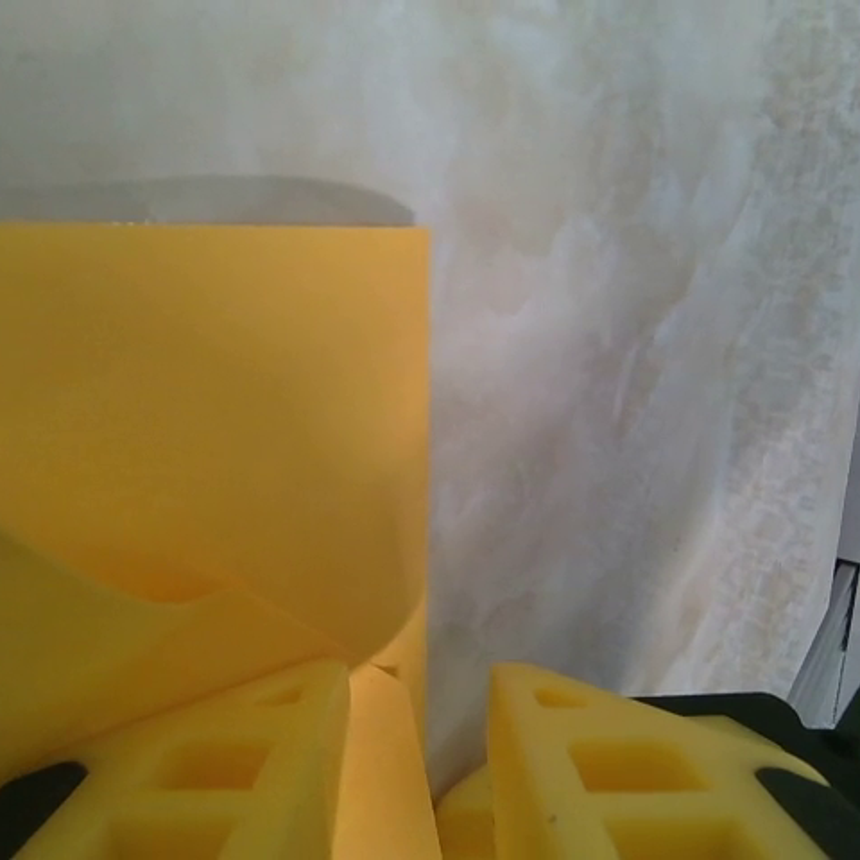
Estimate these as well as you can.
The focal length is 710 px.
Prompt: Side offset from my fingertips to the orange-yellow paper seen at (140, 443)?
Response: 1.1 inches to the left.

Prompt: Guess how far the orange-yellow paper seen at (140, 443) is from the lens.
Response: 2.8 inches.

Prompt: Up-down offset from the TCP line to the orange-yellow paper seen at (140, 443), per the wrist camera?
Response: 1.6 inches up.

